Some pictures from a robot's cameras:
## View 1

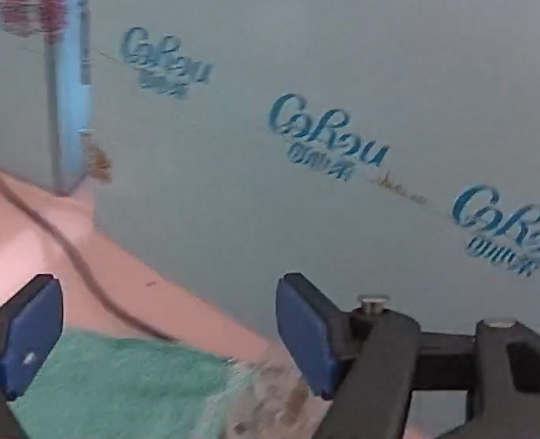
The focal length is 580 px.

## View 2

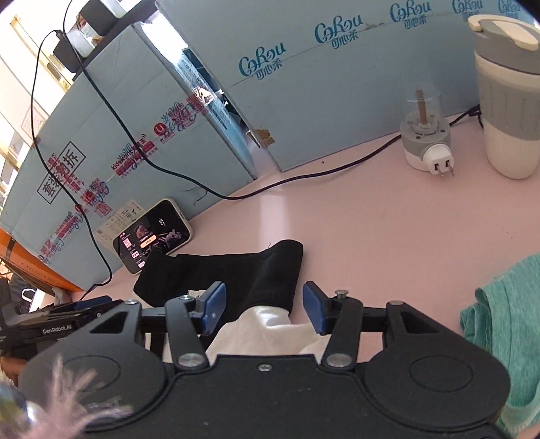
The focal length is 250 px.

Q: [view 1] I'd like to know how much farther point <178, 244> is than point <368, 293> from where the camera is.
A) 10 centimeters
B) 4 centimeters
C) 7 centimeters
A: C) 7 centimeters
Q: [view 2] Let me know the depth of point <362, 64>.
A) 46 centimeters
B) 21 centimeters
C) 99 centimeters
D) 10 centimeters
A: B) 21 centimeters
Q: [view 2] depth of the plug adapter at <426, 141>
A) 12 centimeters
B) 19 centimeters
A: B) 19 centimeters
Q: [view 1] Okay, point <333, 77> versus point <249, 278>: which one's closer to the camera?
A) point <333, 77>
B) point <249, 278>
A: A) point <333, 77>
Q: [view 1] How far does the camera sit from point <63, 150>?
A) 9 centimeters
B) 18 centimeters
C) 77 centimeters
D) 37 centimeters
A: D) 37 centimeters
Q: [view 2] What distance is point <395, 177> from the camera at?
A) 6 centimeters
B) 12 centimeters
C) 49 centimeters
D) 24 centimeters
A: D) 24 centimeters
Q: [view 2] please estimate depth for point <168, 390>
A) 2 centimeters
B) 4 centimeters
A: B) 4 centimeters
